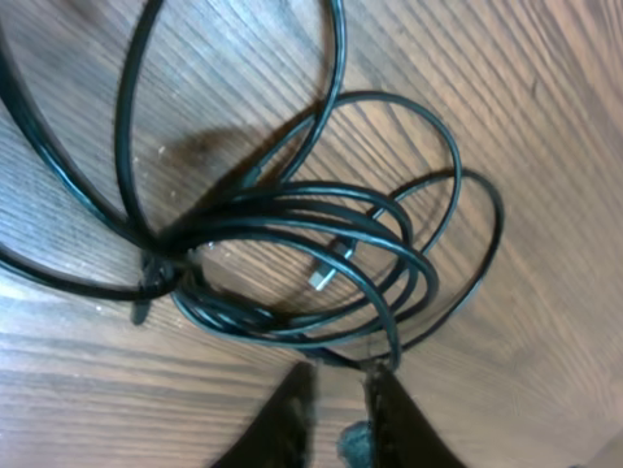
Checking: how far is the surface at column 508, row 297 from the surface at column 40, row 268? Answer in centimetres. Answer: 30.9
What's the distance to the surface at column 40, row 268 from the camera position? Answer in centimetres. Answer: 17.8
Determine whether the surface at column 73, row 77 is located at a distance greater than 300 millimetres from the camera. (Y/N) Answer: N
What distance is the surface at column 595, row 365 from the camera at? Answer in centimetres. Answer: 48.8
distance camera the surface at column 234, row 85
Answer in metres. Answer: 0.169
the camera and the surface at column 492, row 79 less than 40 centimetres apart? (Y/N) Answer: Y
